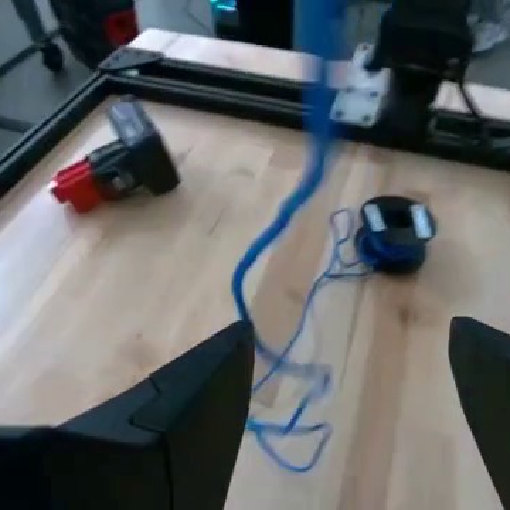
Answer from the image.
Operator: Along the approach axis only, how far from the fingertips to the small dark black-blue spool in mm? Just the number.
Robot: 268
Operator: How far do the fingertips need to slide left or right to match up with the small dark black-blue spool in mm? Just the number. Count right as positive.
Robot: 66
